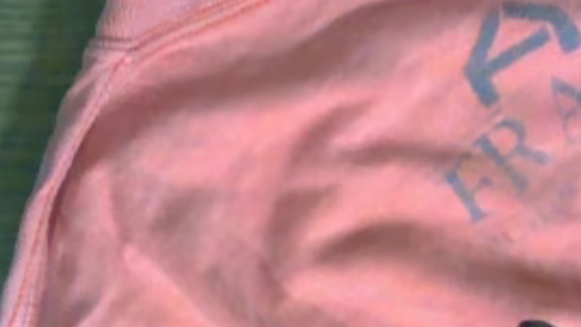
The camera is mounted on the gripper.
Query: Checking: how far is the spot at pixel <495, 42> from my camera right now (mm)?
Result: 244 mm
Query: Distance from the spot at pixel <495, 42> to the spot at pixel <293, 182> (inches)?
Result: 3 in
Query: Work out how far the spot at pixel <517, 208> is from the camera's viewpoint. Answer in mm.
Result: 252 mm
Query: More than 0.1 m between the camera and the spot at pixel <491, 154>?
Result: Yes
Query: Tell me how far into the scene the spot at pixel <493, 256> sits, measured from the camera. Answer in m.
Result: 0.25 m
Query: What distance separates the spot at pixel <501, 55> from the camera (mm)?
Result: 245 mm
